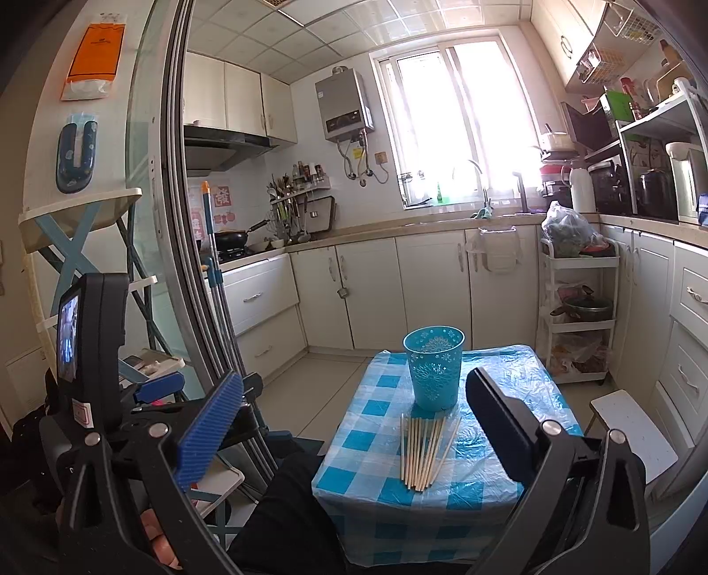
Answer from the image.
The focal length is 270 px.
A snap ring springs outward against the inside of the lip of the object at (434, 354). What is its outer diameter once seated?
124 mm
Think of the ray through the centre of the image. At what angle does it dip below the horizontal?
12°
